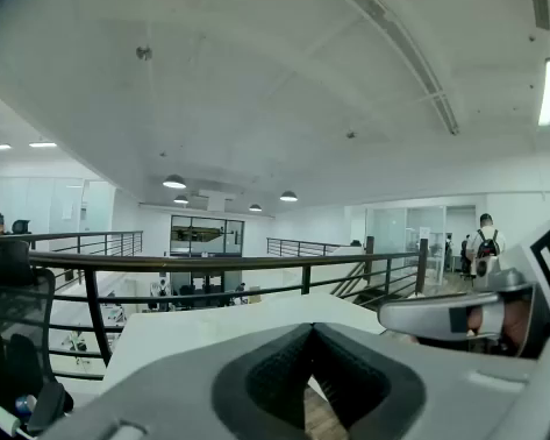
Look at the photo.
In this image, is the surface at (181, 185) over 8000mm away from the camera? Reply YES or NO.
NO
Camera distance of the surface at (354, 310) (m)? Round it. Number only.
0.88
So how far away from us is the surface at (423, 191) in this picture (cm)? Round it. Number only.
309
